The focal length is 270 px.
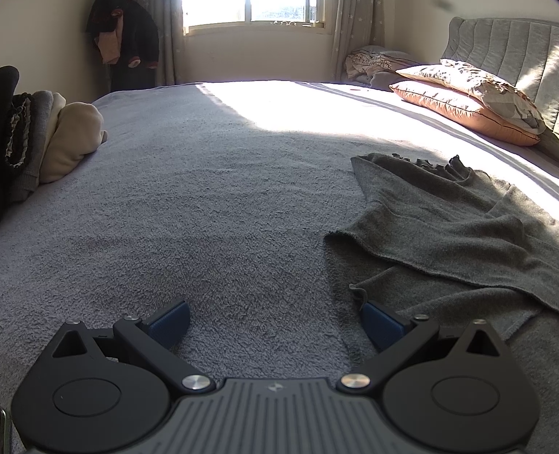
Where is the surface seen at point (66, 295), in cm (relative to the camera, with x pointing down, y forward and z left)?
(4.5, 13.6, 14.4)

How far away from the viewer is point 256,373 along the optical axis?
114mm

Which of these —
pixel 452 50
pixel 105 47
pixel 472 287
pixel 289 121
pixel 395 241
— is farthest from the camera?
pixel 105 47

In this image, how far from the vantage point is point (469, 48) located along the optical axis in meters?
1.00

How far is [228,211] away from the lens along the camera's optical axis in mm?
228

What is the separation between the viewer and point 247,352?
12.3 centimetres

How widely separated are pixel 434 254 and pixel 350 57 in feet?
7.91

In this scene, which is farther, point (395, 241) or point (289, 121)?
point (289, 121)

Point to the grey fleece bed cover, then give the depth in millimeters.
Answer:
(214, 195), 249 millimeters

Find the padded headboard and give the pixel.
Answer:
(515, 53)

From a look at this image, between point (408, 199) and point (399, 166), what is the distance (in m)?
0.06

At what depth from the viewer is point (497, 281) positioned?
0.15m

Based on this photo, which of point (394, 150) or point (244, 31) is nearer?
point (394, 150)

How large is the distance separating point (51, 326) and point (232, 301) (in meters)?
0.12

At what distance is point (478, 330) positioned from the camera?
0.07m

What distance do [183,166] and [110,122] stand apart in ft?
1.69

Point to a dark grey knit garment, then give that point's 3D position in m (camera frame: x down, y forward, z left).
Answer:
[450, 224], at (-0.004, 0.208, -0.154)

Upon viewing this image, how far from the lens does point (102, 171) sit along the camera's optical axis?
1.025 ft

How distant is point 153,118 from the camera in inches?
23.16

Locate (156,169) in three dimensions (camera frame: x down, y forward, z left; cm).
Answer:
(-7.2, 30.4, 15.2)
